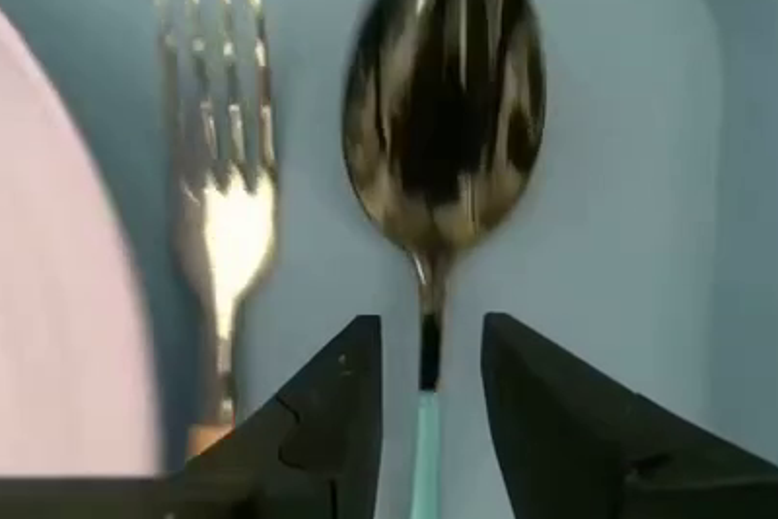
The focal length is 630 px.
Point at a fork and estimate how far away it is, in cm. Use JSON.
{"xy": [222, 177], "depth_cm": 14.1}
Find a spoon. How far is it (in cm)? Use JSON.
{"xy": [442, 125], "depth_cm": 12.3}
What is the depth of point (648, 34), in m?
0.140
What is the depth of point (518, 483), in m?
0.088
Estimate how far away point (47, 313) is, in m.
0.126
